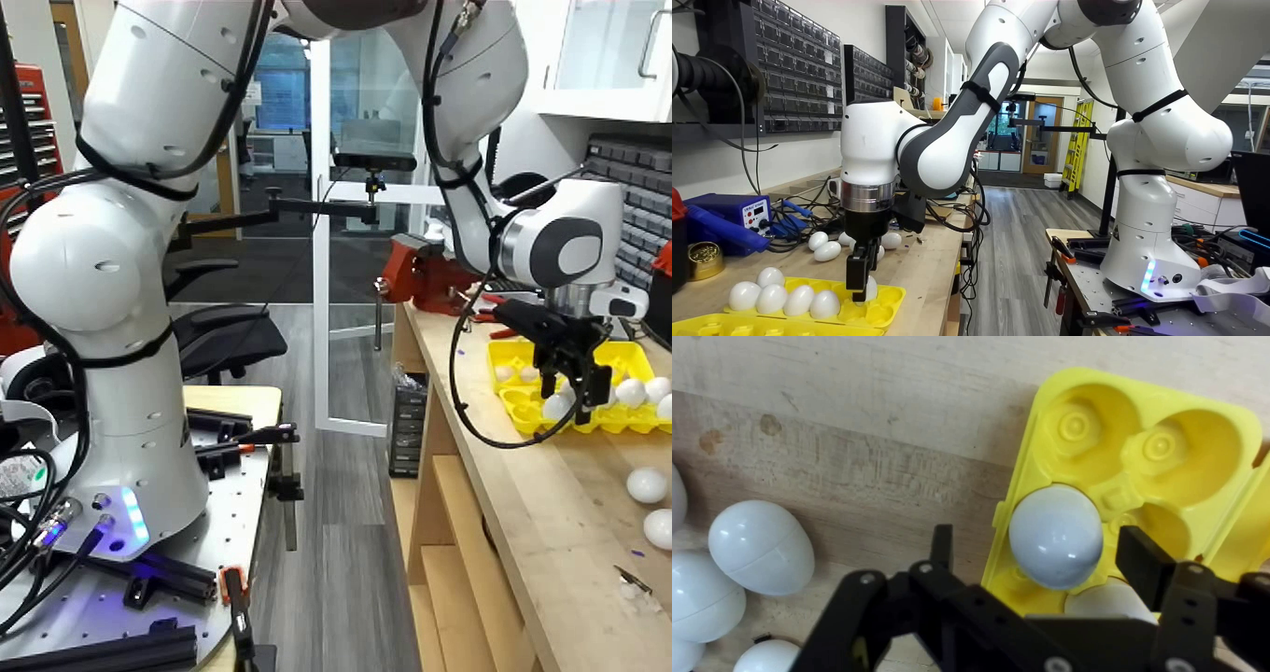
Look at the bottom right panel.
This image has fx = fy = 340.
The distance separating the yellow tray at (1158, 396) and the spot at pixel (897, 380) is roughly 12 centimetres.
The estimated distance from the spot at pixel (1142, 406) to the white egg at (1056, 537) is 7 centimetres.
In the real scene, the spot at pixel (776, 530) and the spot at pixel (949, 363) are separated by 13 centimetres, point to point.
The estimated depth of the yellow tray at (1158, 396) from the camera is 15 centimetres.
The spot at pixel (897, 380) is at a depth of 18 centimetres.
